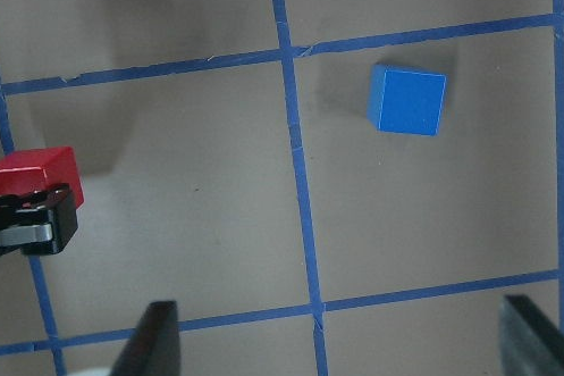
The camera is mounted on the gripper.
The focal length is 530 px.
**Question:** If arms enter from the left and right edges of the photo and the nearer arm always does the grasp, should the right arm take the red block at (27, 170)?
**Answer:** no

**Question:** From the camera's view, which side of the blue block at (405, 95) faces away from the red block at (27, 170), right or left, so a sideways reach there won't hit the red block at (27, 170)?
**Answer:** right

